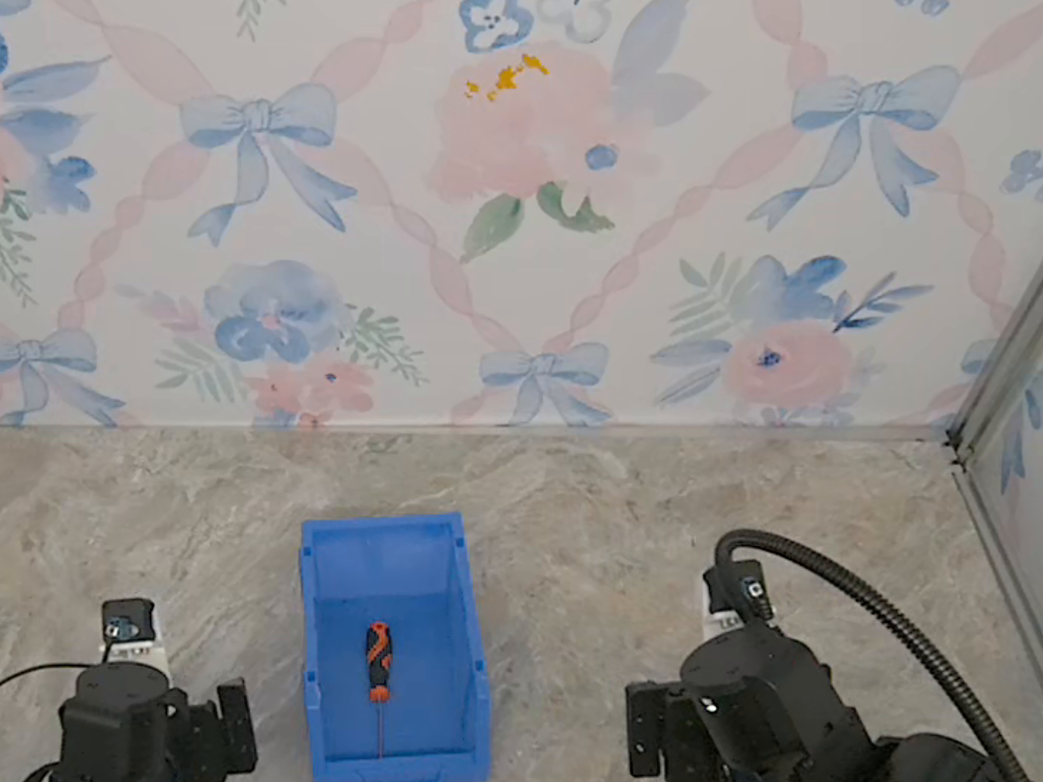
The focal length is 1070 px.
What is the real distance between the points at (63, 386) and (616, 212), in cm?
63.4
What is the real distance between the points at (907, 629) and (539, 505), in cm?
68.2
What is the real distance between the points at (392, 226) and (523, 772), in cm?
54.3
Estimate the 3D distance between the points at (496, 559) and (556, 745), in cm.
21.8
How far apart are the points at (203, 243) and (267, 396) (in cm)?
20.9
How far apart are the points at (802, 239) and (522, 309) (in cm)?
28.6
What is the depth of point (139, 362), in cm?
118.5
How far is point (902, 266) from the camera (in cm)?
108.9
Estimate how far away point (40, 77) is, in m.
0.941
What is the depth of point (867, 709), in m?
1.002
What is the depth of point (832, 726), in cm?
55.7
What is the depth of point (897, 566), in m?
1.110
